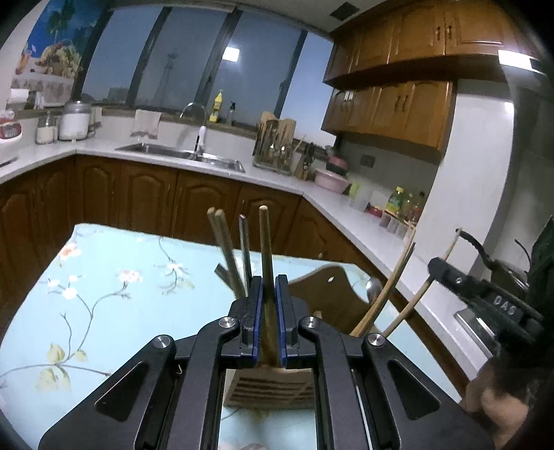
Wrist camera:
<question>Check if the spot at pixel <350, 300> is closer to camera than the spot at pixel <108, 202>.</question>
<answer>yes</answer>
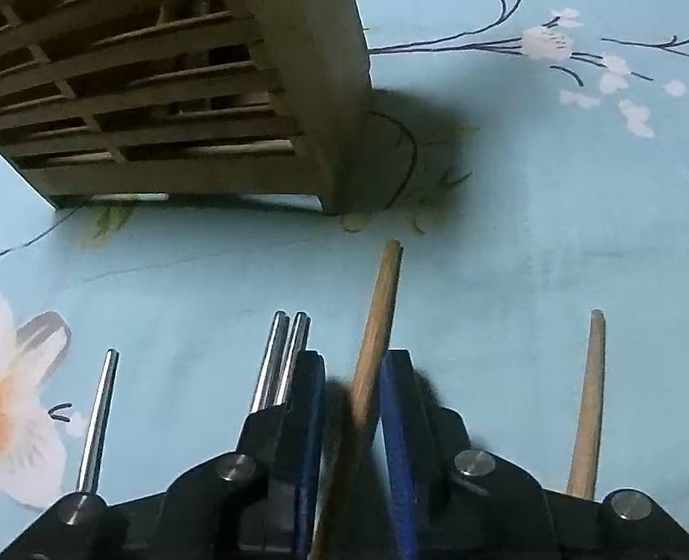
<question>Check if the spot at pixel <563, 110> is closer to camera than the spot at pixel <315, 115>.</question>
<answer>no</answer>
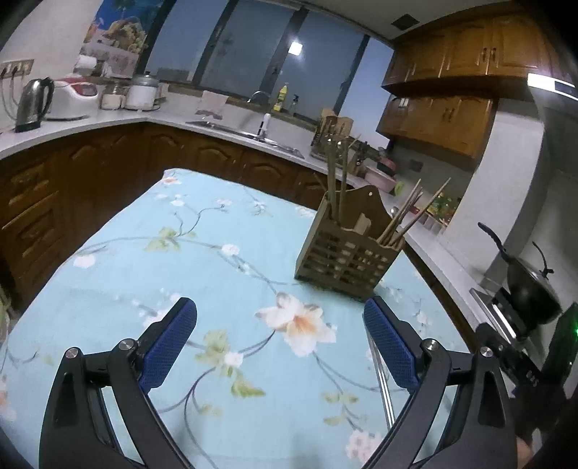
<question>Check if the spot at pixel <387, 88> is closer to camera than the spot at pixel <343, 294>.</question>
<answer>no</answer>
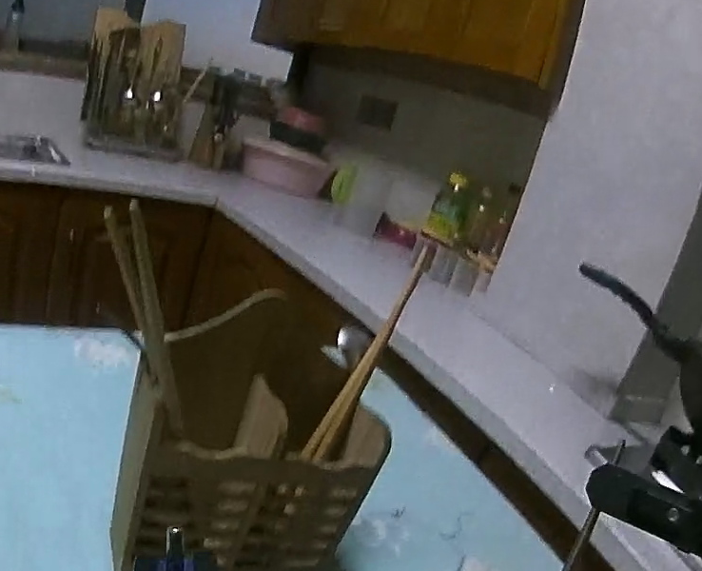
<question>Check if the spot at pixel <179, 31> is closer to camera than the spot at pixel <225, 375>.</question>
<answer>no</answer>
